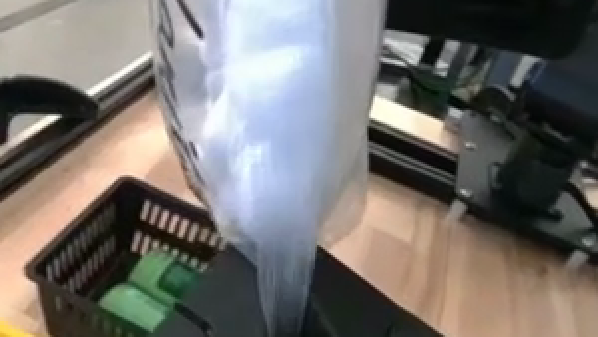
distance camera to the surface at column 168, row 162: 0.534 metres
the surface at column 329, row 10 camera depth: 0.079 metres
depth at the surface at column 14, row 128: 0.496 metres
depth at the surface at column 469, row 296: 0.515 metres
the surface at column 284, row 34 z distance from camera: 0.080 metres
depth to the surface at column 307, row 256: 0.087 metres
